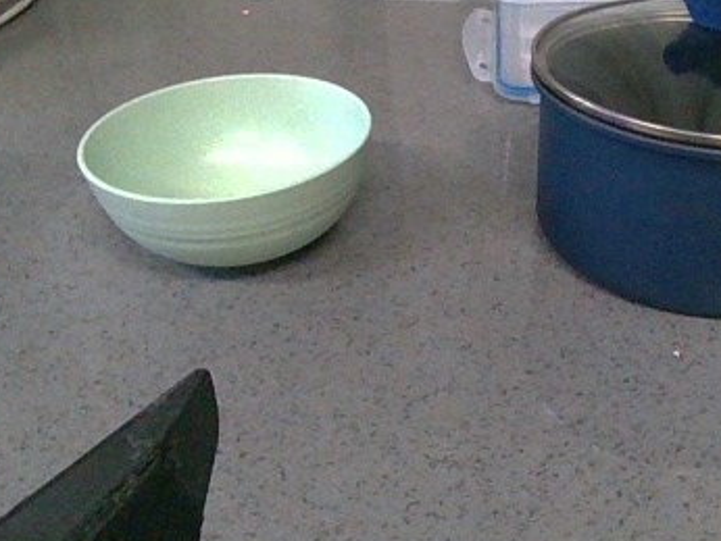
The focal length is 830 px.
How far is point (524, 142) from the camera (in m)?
0.511
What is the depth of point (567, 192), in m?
0.374
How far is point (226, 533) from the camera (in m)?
0.267
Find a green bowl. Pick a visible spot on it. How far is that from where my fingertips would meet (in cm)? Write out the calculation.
Where the fingertips would meet: pixel (539, 393), depth ≈ 10.0 cm
Green bowl: pixel (226, 169), depth ≈ 44.7 cm
Forward = object depth − fingertip depth = 44.7 − 10.0 = 34.7 cm
Right of the fingertips ≈ -14.1 cm
Down from the fingertips ≈ -4.3 cm
Straight-line distance = √(forward² + right² + down²) = √(34.7² + (-14.1)² + (-4.3)²) = 37.7 cm
